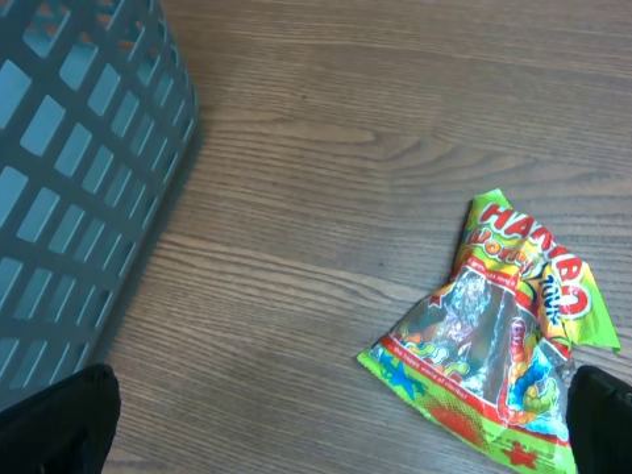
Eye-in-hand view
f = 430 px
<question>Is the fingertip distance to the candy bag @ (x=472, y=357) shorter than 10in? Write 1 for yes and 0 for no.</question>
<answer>1</answer>
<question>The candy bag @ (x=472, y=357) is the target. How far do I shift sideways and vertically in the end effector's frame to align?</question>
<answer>3.3in to the right, 4.4in down</answer>
